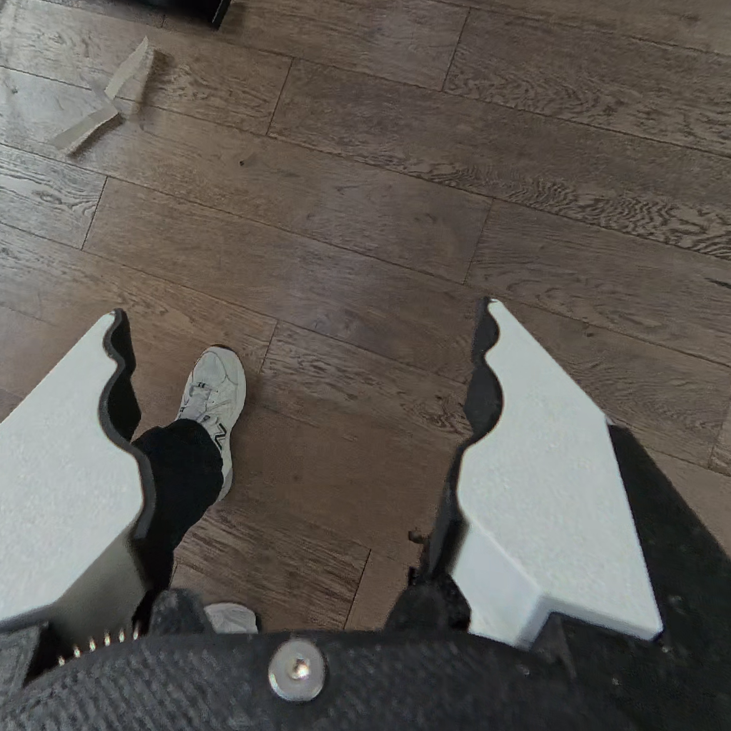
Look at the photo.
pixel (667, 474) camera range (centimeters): 85.0
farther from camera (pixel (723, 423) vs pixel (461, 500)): pixel (723, 423)
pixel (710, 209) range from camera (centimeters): 85.3
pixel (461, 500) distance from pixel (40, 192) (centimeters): 117.4
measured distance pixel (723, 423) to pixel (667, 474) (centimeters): 11.8
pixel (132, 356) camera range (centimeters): 12.0
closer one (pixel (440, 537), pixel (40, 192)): pixel (440, 537)
